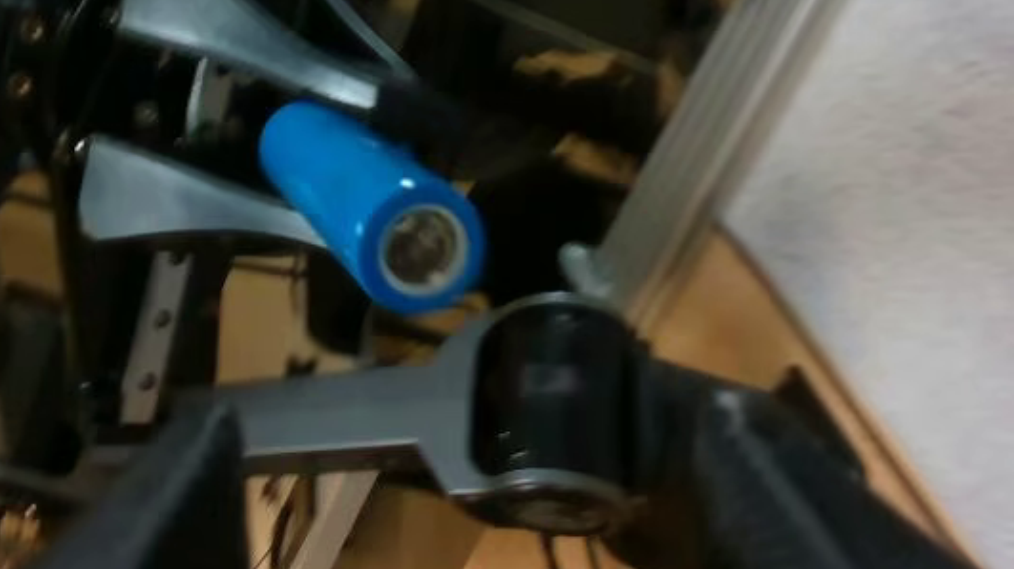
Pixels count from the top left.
The span of the blue cylinder from edge to edge is 0.020 m.
In camera coordinates, the blue cylinder has a depth of 0.173 m.
